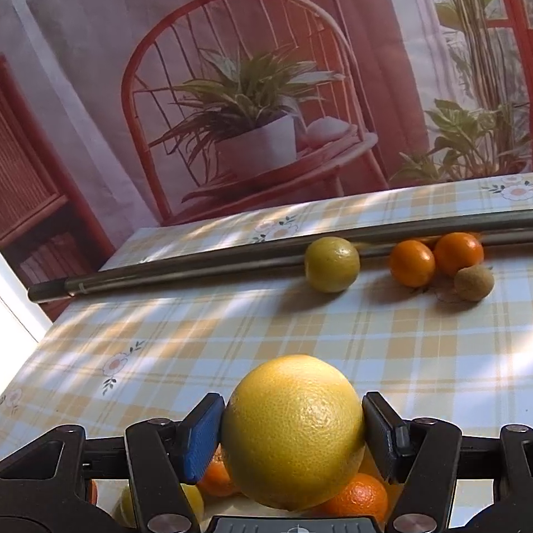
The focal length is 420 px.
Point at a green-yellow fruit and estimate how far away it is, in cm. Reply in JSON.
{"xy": [332, 260], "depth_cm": 33.5}
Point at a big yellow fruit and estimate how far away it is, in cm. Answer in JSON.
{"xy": [291, 439], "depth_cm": 11.6}
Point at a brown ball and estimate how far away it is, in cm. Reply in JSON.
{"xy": [475, 283], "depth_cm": 28.1}
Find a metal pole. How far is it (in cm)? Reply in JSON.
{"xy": [382, 235], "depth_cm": 35.3}
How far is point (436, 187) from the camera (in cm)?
45.0
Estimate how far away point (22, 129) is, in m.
0.55
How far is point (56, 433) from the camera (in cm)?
8.4
